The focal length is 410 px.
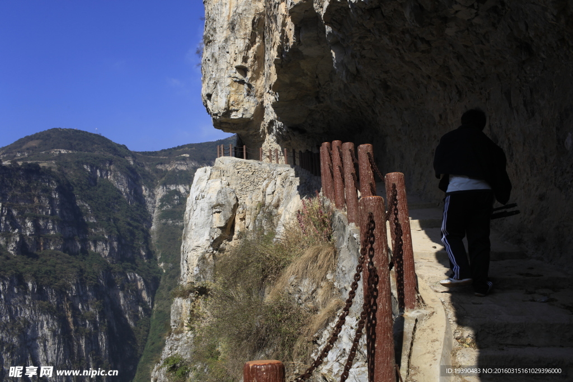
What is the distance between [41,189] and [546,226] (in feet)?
295

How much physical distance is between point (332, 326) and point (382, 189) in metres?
4.69

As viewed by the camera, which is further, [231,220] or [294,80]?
[231,220]

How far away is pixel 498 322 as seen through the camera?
2697 millimetres

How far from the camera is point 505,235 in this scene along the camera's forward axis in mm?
4496

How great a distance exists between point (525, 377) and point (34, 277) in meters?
72.6

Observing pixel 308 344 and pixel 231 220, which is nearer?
pixel 308 344

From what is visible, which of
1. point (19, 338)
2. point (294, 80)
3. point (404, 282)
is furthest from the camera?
point (19, 338)

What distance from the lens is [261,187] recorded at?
618 inches

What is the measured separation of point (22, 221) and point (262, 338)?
272 feet

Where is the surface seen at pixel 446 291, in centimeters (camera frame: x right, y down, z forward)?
(126, 80, 321)

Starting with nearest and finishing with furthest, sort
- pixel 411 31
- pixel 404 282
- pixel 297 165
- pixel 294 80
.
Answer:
pixel 404 282
pixel 411 31
pixel 294 80
pixel 297 165

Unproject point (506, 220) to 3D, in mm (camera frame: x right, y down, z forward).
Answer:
(2495, 336, 4594)

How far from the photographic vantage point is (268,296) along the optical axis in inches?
217

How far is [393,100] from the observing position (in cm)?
704

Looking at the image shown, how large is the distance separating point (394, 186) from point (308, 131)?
30.1 feet

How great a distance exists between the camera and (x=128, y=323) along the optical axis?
68688 mm

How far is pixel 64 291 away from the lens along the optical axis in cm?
6316

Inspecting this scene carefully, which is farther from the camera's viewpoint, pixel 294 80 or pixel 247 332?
pixel 294 80

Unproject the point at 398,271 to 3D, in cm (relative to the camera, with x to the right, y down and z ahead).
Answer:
(82, 59, 297)

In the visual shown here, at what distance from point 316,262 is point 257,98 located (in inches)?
483

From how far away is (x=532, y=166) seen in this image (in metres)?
4.12

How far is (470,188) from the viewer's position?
10.2 ft
